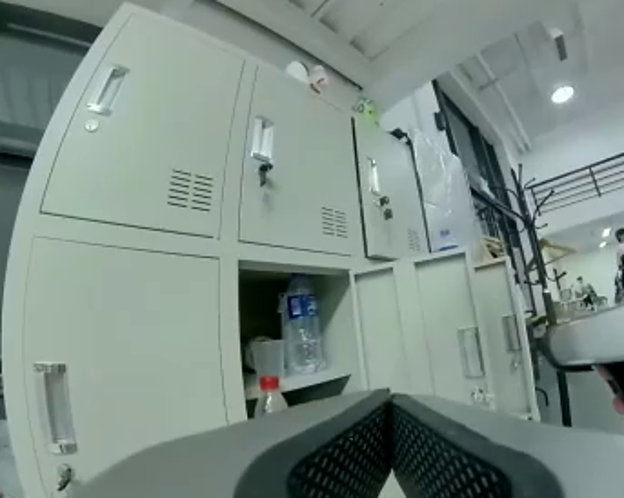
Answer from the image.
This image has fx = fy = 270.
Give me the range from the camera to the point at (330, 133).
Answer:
65.8 centimeters
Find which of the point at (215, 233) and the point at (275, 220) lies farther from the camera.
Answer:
the point at (275, 220)
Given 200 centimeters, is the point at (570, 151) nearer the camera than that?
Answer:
nope
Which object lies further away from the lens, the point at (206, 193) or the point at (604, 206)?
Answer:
the point at (604, 206)
